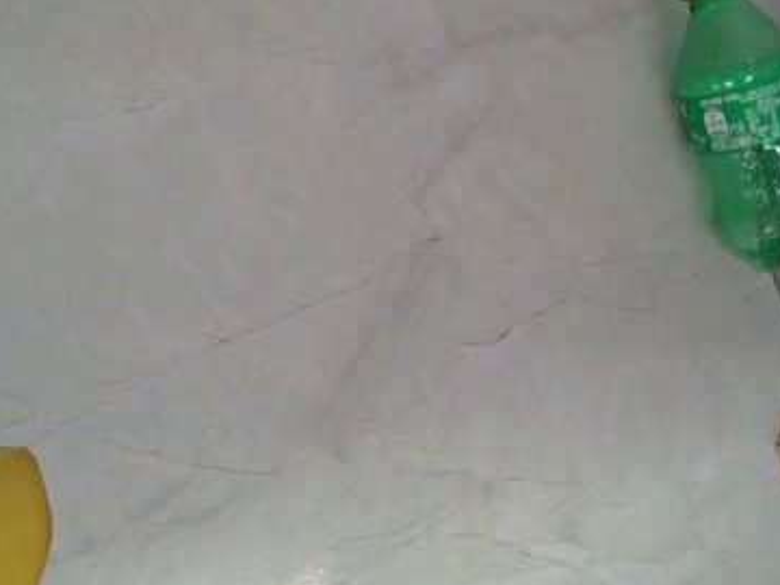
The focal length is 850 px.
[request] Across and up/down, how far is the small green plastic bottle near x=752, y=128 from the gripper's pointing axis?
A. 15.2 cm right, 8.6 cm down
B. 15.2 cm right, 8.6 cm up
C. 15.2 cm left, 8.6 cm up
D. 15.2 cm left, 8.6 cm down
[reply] A. 15.2 cm right, 8.6 cm down
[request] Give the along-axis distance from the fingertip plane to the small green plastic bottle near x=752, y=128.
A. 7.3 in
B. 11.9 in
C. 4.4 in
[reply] B. 11.9 in
